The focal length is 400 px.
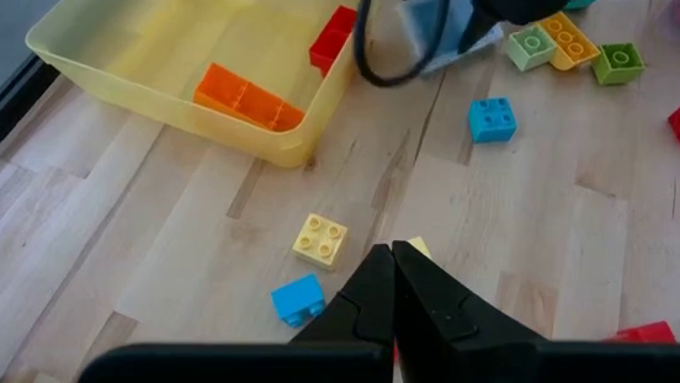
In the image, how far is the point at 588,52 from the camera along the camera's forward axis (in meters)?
0.36

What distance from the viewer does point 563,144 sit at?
0.34m

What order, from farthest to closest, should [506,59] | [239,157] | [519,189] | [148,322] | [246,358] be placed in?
[506,59] → [239,157] → [519,189] → [148,322] → [246,358]

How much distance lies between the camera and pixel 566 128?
1.143ft

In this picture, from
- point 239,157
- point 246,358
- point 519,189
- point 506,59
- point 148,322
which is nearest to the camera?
point 246,358

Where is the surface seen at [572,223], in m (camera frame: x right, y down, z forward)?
(0.186, 0.026, 0.311)

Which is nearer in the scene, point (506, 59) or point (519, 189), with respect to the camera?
point (519, 189)

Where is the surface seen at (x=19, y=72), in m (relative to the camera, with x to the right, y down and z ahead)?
(-0.308, -0.115, 0.390)

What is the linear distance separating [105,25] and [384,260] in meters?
0.43

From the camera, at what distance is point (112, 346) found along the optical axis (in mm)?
290

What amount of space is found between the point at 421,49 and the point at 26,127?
0.37 m

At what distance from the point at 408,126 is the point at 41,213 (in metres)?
0.32

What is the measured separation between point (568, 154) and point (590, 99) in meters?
0.07

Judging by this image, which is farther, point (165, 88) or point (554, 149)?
point (165, 88)

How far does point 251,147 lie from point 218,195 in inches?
1.93

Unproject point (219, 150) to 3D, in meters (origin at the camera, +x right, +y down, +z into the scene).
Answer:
(-0.106, -0.036, 0.356)

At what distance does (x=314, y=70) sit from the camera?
1.278 feet

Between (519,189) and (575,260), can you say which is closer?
(575,260)

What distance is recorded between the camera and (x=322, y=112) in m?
0.33

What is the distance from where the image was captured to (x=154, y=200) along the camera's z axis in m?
0.34

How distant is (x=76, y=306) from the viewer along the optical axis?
0.999 feet

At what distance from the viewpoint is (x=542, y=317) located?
0.28 metres

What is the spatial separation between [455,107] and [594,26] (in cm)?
18.5
